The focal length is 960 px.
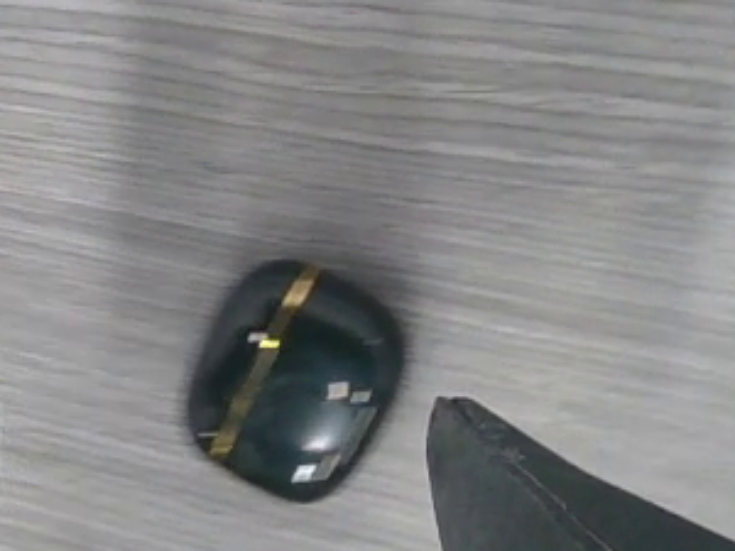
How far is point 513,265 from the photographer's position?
214 mm

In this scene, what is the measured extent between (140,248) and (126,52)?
0.046m

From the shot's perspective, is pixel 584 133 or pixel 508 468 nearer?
pixel 508 468

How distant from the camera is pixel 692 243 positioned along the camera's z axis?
20.7 cm

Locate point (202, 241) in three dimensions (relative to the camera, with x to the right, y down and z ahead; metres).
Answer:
(-0.039, -0.008, 0.223)

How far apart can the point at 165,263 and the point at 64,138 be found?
0.126 feet

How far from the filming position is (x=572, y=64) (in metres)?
0.202

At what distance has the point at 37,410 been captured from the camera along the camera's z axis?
0.796 ft

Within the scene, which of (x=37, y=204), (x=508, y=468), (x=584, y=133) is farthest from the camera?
(x=37, y=204)

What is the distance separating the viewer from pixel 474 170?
21.0cm

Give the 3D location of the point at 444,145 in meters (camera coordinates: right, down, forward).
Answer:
(0.016, -0.028, 0.210)

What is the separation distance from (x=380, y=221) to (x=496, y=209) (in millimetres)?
25

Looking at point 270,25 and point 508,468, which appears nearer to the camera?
point 508,468

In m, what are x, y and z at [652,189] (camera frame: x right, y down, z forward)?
(0.057, -0.017, 0.205)

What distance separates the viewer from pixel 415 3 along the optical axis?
0.666 feet

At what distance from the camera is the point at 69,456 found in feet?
0.802

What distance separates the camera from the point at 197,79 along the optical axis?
214 mm

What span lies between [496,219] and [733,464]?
73mm

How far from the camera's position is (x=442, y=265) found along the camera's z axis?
216 mm

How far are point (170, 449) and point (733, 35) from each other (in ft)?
0.509

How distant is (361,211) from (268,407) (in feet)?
0.157

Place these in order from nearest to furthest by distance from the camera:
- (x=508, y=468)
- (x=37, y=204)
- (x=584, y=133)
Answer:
(x=508, y=468)
(x=584, y=133)
(x=37, y=204)

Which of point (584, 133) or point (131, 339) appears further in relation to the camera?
point (131, 339)
